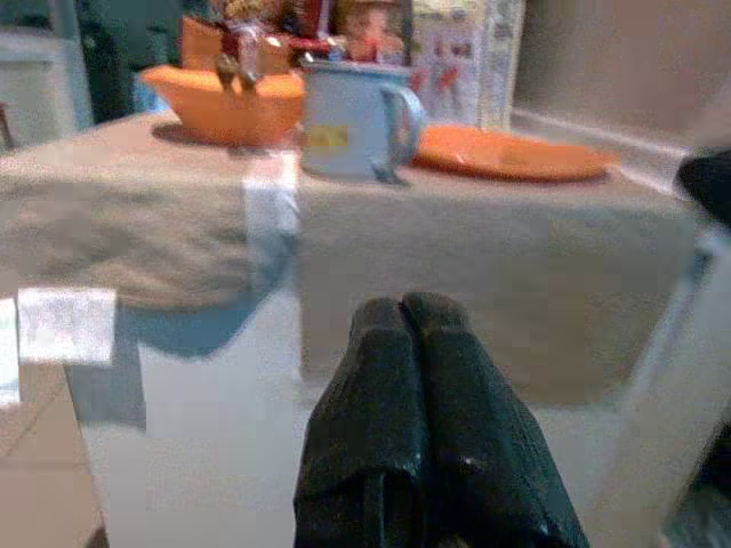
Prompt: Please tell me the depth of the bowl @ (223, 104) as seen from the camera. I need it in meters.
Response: 0.388 meters

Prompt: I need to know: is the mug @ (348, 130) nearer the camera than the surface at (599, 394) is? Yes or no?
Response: yes

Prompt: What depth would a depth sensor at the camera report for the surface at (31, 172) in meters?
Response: 0.296 meters

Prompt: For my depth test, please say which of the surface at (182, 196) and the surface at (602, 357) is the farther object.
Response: the surface at (602, 357)

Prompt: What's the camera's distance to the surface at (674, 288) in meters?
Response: 0.398 meters

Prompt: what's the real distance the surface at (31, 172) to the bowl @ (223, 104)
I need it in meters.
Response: 0.152 meters

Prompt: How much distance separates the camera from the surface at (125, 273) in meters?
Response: 0.326 meters

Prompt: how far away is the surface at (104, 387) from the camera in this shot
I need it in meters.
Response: 0.408 meters

